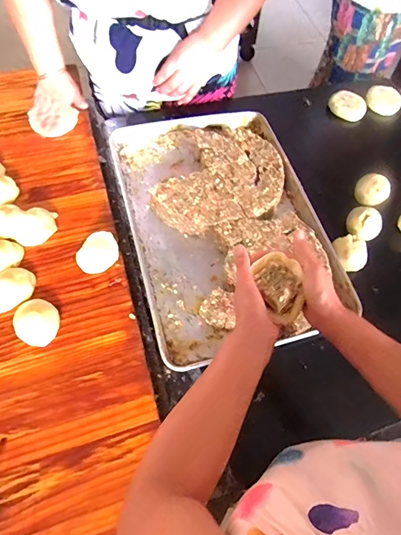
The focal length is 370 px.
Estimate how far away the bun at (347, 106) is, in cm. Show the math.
Opposite edges: (330, 97), (365, 114)
Real span ≈ 11.4 cm
Apparent span = sqrt((365 - 330)^2 + (114 - 97)^2) = 39 px
Distance from the camera = focal length * real span / apparent span = 370 * 11.4 / 39 = 108.2 cm
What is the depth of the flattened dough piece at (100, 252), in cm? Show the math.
Opposite edges: (75, 253), (119, 253)
Real span ≈ 8.6 cm
Apparent span = 119 - 75 = 44 px
Distance from the camera = focal length * real span / apparent span = 370 * 8.6 / 44 = 72.3 cm
